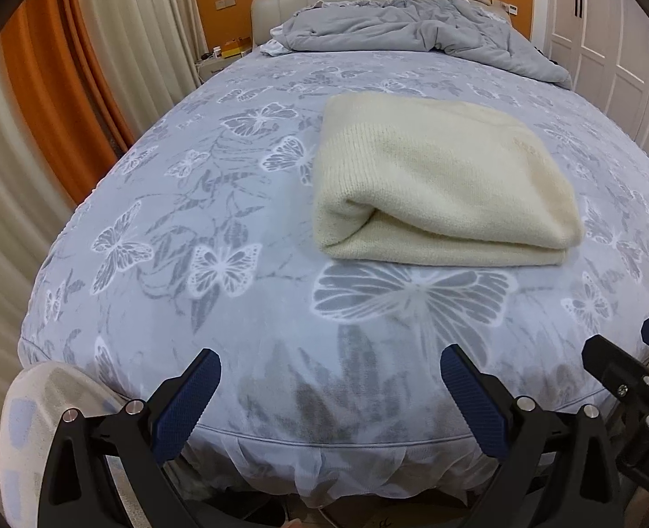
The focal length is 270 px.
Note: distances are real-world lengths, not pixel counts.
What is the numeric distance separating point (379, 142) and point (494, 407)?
166 millimetres

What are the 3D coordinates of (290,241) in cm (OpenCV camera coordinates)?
(-2.9, -1.9, 23.0)

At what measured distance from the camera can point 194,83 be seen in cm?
146.1

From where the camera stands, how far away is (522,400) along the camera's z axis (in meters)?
0.061

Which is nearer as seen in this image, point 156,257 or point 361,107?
point 361,107

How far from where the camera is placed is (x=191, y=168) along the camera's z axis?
1.084 feet

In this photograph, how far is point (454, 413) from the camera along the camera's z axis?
13.9 centimetres

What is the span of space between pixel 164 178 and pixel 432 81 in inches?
24.18

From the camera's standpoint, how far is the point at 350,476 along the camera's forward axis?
145mm

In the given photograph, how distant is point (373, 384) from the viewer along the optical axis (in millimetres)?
156

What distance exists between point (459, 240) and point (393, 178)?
7.3 cm

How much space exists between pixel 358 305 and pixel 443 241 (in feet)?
0.258

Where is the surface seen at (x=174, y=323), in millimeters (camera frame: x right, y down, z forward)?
(-121, 47, 191)

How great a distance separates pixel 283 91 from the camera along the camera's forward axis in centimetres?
49.7

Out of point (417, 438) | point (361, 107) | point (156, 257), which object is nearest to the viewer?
point (417, 438)

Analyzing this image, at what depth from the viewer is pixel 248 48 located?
1.442 meters

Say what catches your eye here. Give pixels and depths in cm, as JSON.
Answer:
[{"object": "sweater", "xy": [439, 181], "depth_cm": 16.8}, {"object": "bed", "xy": [250, 291], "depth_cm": 20.3}]
